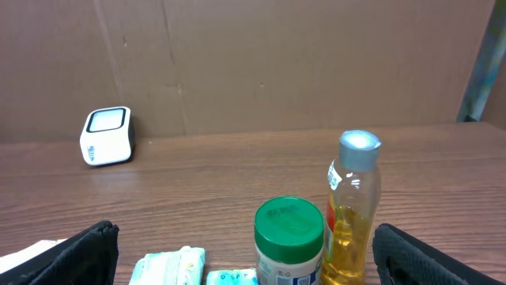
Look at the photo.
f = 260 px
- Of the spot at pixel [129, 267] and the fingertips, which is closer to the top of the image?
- The fingertips are closer to the top edge than the spot at pixel [129, 267].
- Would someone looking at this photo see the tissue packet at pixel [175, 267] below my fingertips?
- Yes.
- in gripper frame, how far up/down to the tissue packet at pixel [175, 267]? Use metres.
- It's 0.153 metres down in the gripper's frame.
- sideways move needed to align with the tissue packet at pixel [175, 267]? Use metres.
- It's 0.077 metres left.
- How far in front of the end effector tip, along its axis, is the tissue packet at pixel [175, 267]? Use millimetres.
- 109 millimetres ahead.
